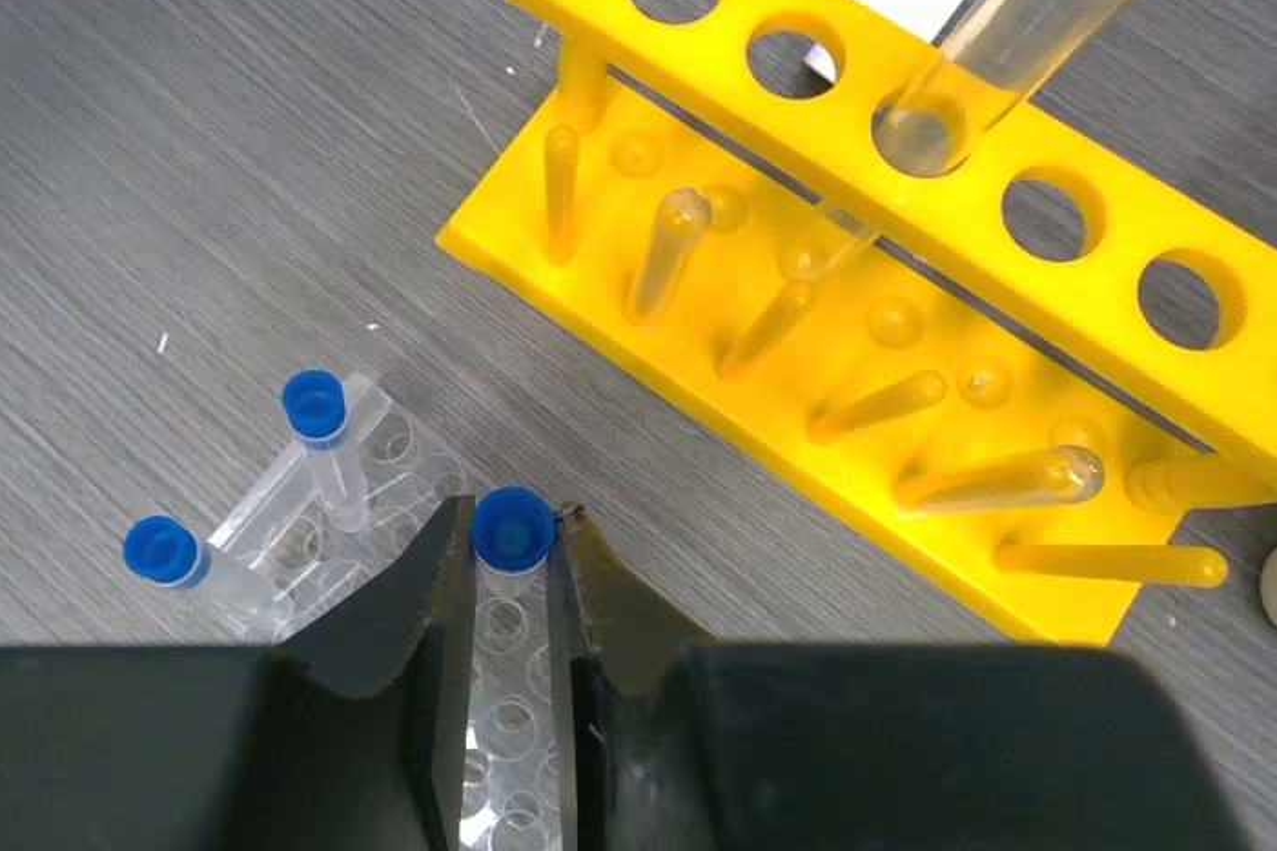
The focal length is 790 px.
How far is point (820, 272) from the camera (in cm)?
23.2
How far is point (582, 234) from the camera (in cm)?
24.6
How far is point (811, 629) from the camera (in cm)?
23.8
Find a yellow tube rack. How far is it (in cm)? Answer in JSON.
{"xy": [900, 394], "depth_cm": 17.5}
